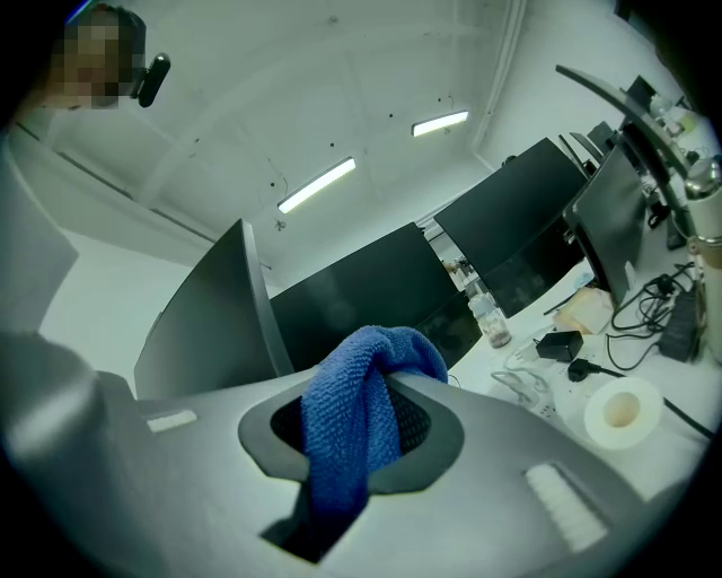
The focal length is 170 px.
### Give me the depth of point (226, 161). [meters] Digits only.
1.55

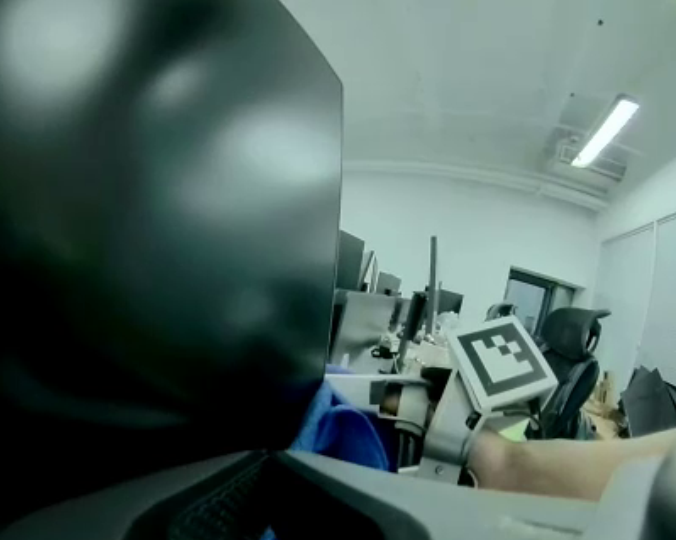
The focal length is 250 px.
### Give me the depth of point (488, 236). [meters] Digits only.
3.46

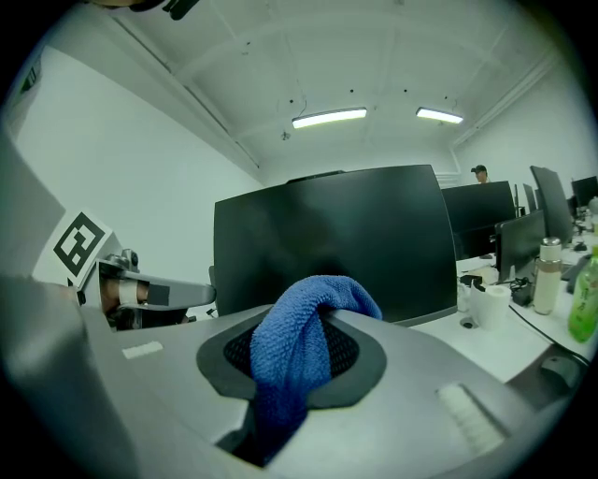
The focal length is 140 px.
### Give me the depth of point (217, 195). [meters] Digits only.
1.70

